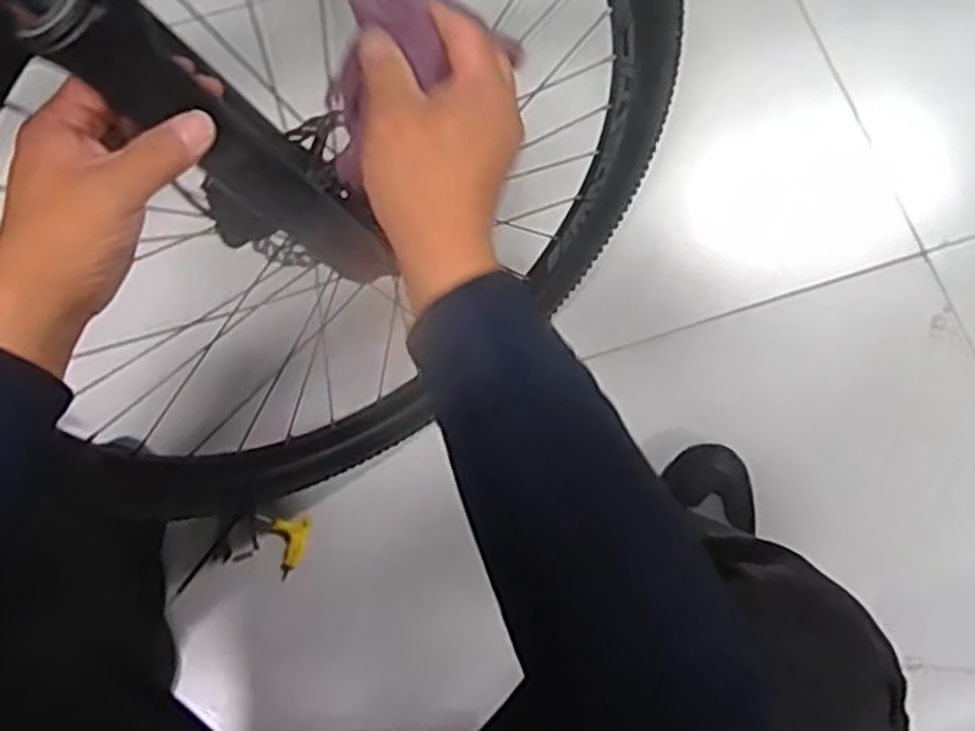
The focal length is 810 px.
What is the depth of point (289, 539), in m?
0.896
